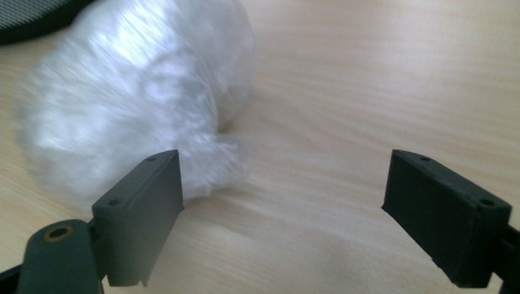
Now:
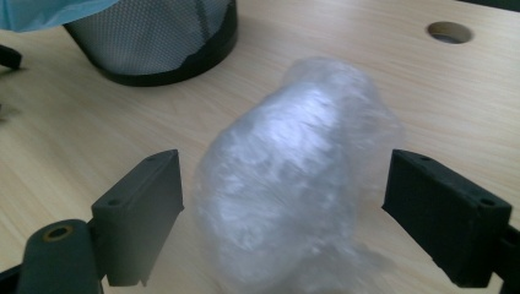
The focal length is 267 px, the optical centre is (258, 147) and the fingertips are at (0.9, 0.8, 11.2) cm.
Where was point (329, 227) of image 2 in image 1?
[176, 121]
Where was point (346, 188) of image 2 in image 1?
[188, 77]
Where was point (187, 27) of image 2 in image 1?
out of view
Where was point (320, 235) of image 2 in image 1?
[169, 130]
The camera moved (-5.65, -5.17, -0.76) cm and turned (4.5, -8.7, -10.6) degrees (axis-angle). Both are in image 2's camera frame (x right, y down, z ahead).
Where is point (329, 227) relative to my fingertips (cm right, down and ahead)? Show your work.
Same point in image 1: (176, 121)
Lens distortion: small
Corrected for the turn = (176, 121) rotated by (-4.5, 8.7, 10.6) degrees = (223, 132)
Parallax in x = 223 − 329 = -106 px
Pixels from centre = 223 − 258 = -35 px
Depth = (focal length × move right − pixels from centre × move ahead) / parallax = (267 × (-5.65) − (-35) × (-0.76)) / (-106) = (-1508.55 − 26.6) / (-106) = -1535.15 / (-106) = 14.5 cm
Right of the camera = (x − centre x) × depth / focal length = (329 − 258) × 14.5 / 267 = 3.9 cm
Down from the camera = (y − centre y) × depth / focal length = (227 − 147) × 14.5 / 267 = 4.3 cm
From the fingertips = (right, down, depth) − fingertips = (3.9, 4.3, 14.5) − (0.9, 0.8, 11.2) = (3.0, 3.5, 3.3) cm
If I closed now, would that point be between the fingertips? no
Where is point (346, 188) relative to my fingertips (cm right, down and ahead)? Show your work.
Same point in image 1: (188, 77)
Lens distortion: small
Corrected for the turn = (188, 77) rotated by (-4.5, 8.7, 10.6) degrees = (242, 93)
Parallax in x = 242 − 346 = -104 px
Pixels from centre = 242 − 258 = -16 px
Depth = (focal length × move right − pixels from centre × move ahead) / parallax = (267 × (-5.65) − (-16) × (-0.76)) / (-104) = (-1508.55 − 12.16) / (-104) = -1520.71 / (-104) = 14.6 cm
Right of the camera = (x − centre x) × depth / focal length = (346 − 258) × 14.6 / 267 = 4.8 cm
Down from the camera = (y − centre y) × depth / focal length = (188 − 147) × 14.6 / 267 = 2.2 cm
From the fingertips = (right, down, depth) − fingertips = (4.8, 2.2, 14.6) − (0.9, 0.8, 11.2) = (3.9, 1.4, 3.4) cm
If I closed now, would that point be between the fingertips? no
